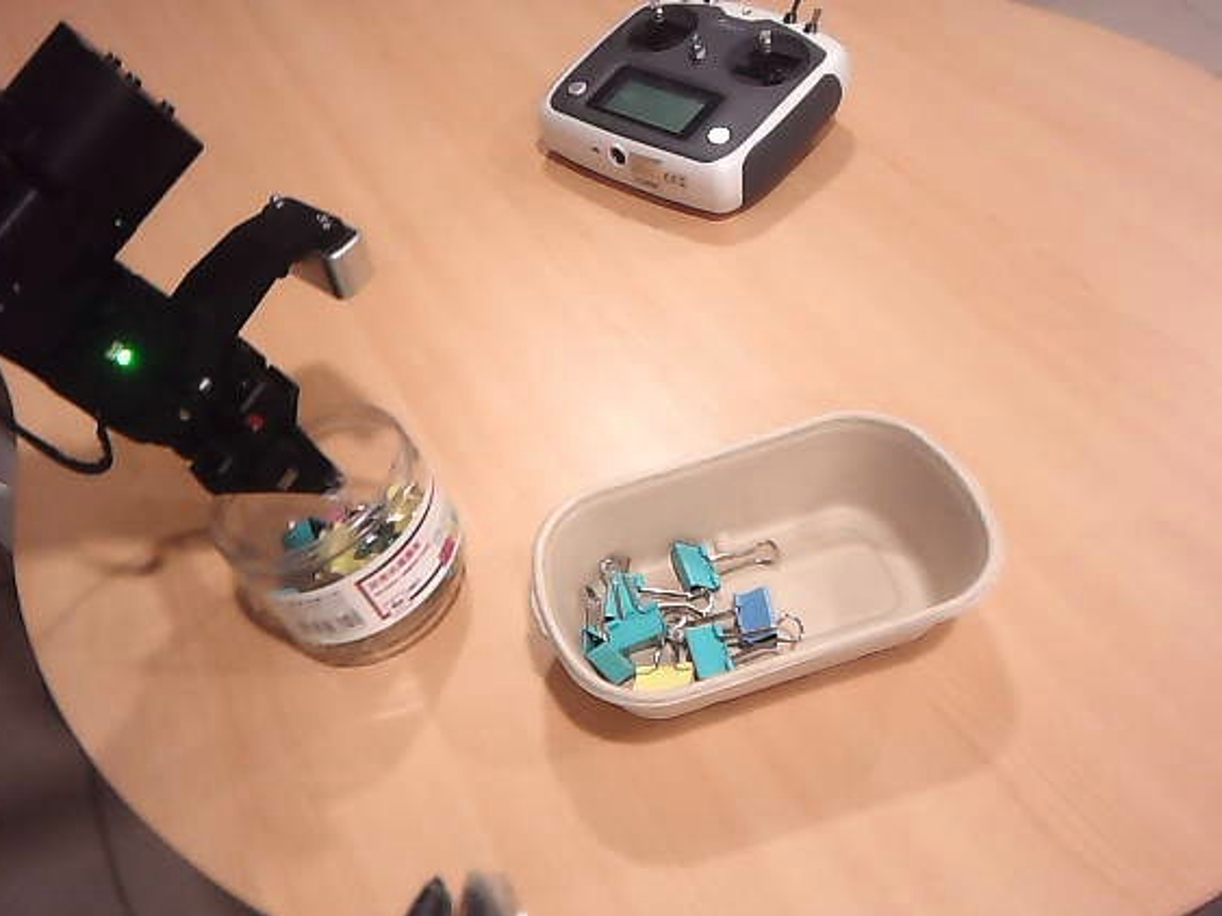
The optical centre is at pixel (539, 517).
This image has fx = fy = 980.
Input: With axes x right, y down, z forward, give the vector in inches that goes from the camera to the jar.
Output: (-3.1, 0.9, 16.4)
